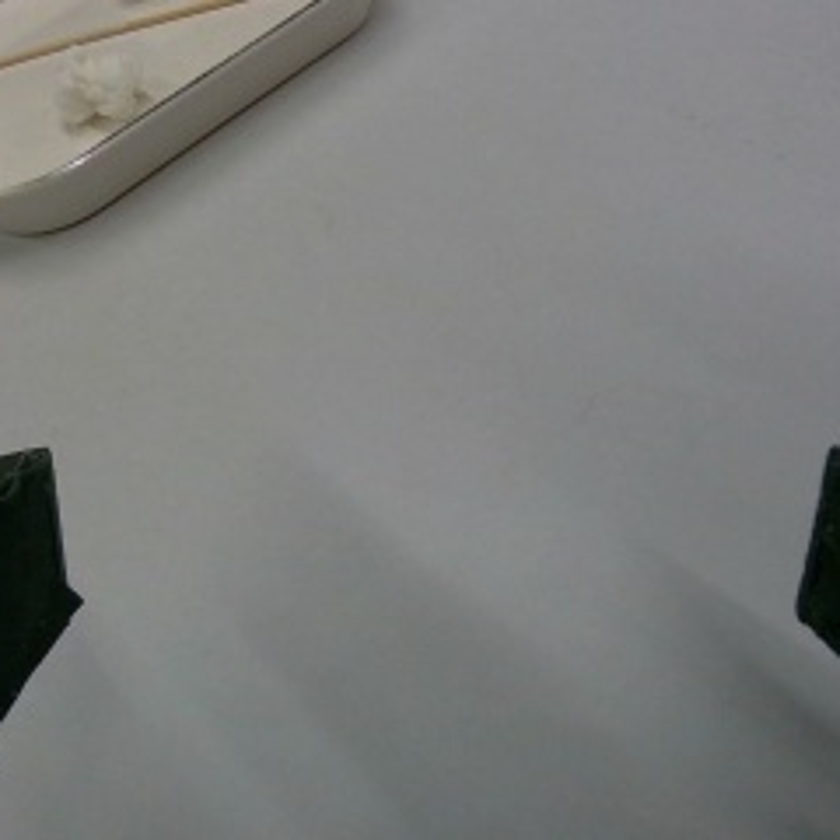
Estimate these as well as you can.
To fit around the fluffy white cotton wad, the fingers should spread 2.1 cm.
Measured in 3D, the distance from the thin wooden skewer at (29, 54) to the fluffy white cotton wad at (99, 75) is 6.5 cm.
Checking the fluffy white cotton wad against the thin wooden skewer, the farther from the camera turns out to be the thin wooden skewer.
